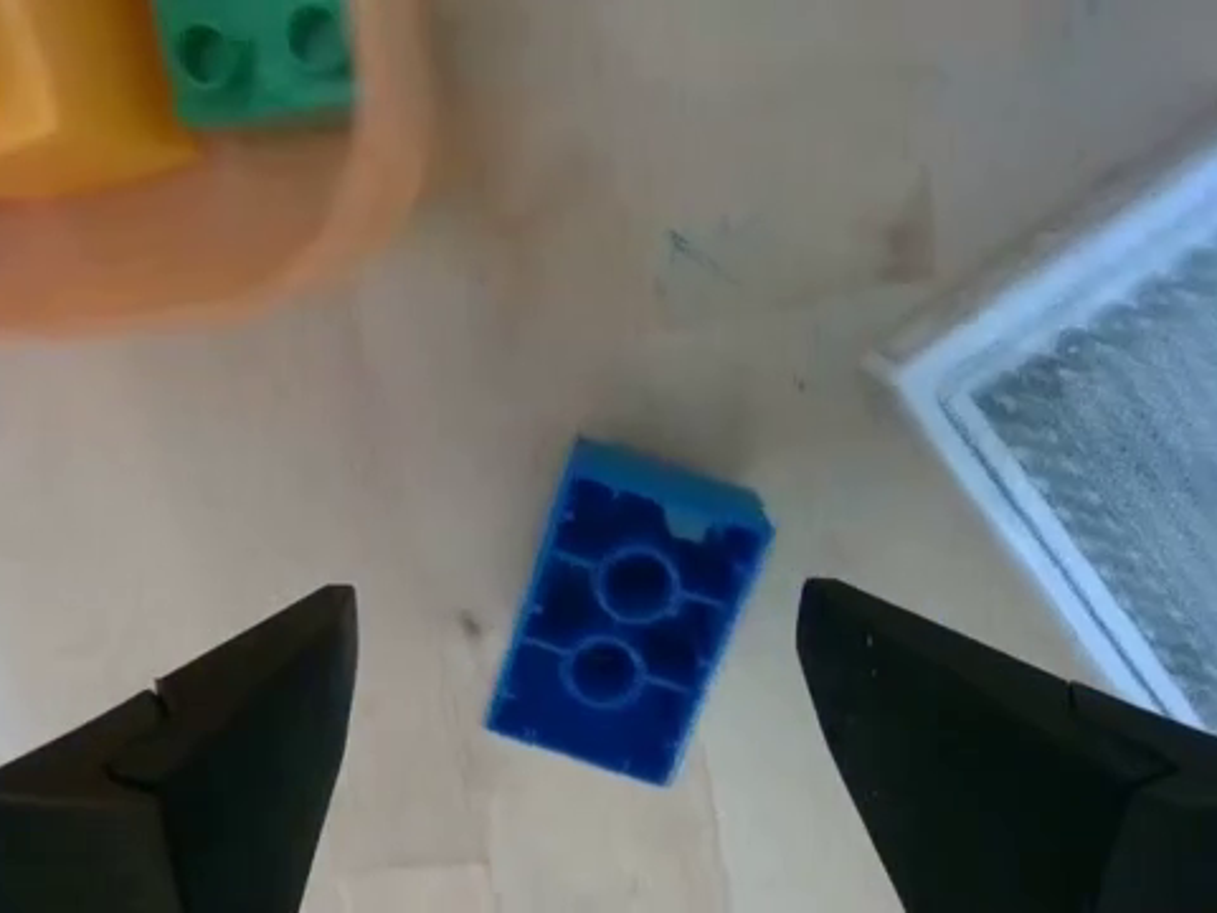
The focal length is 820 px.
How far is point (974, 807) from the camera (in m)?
0.072
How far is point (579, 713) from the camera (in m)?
0.136
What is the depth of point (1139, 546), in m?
0.120
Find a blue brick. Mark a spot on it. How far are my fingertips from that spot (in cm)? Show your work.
Where the fingertips would meet: pixel (574, 608), depth ≈ 11.0 cm
Blue brick: pixel (627, 607), depth ≈ 12.9 cm
Forward = object depth - fingertip depth = 12.9 - 11.0 = 1.9 cm
Right of the fingertips ≈ 1.0 cm
Down from the fingertips ≈ 0.3 cm
Total distance = √(forward² + right² + down²) = √(1.9² + 1.0² + 0.3²) = 2.2 cm
